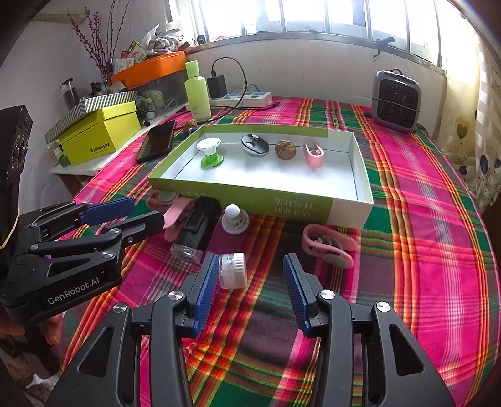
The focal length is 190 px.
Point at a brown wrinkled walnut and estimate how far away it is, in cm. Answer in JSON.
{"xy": [284, 149], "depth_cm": 23.8}
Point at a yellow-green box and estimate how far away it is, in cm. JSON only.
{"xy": [105, 130], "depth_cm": 35.9}
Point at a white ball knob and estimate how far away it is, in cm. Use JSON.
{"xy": [232, 211], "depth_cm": 16.1}
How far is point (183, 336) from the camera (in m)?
0.064
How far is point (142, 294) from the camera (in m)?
0.145
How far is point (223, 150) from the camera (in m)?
0.292
